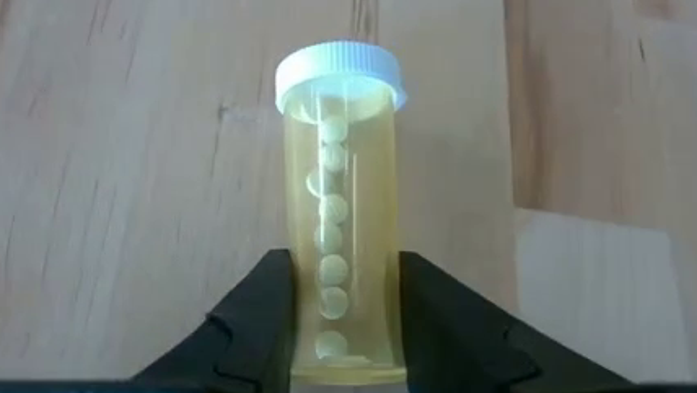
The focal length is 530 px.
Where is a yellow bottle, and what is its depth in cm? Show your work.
Pixel: (347, 242)
Edges: (340, 41), (340, 384)
Size in pixels = 384 - 41 = 343 px
Actual size ~ 6.0 cm
Depth = focal length * actual size / size in pixels = 530 * 6.0 / 343 = 9.3 cm
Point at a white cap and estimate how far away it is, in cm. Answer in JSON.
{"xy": [339, 75], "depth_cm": 9.8}
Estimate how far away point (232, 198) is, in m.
0.117
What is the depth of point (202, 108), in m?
0.122
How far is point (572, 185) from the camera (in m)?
0.134
